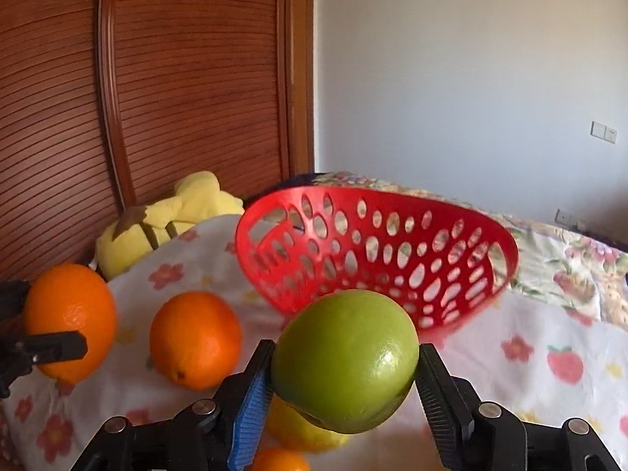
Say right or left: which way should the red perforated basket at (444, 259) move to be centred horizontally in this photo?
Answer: left
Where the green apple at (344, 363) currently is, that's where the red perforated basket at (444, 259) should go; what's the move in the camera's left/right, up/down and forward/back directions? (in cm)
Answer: left by 10.7 centimeters, down by 3.5 centimeters and back by 23.9 centimeters
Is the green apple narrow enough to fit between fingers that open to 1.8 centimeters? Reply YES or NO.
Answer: NO
